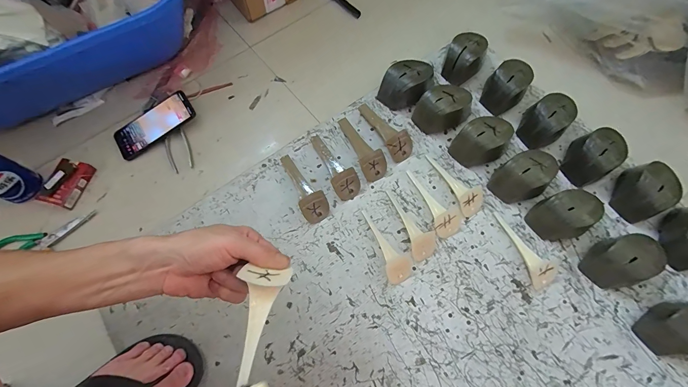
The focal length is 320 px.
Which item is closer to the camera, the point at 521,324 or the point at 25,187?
the point at 521,324

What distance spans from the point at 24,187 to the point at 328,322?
0.60m

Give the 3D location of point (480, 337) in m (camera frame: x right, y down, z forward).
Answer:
(0.207, 0.219, 0.482)

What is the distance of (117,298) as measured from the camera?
0.975 ft

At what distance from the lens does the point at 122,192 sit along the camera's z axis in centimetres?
59.8

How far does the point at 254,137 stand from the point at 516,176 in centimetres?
48.4

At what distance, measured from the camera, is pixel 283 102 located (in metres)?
0.67

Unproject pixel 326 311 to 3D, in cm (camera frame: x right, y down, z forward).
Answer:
(-2.9, 18.8, 50.3)

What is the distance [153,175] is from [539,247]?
0.71 meters

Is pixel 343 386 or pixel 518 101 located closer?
pixel 343 386

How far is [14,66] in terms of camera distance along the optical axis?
0.50m

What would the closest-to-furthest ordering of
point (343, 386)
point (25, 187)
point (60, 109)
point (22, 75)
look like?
point (343, 386)
point (22, 75)
point (25, 187)
point (60, 109)

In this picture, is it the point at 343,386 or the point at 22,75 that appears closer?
the point at 343,386

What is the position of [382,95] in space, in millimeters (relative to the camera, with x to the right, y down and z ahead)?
(78, -197, 637)

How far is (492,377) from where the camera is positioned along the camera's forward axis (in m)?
0.46

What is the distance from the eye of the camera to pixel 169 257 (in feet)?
0.96

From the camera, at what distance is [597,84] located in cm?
65.9

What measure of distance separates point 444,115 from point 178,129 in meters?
0.51

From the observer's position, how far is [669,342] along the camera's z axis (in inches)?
17.36

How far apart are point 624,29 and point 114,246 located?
895 mm

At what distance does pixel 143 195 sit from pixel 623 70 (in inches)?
37.80

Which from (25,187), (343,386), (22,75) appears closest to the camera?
(343,386)

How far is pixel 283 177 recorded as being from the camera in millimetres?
593
